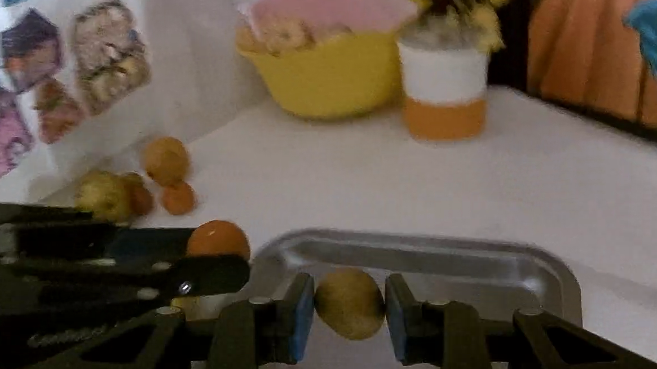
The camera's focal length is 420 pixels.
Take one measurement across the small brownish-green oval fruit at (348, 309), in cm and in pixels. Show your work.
Physical size ≈ 2.3 cm
Endpoints: (347, 267), (350, 340)
Size in the image = √((350 - 347)² + (340 - 267)²) = 73 px
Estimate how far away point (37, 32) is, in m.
0.277
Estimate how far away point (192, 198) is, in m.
0.345
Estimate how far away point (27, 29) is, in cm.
26.7
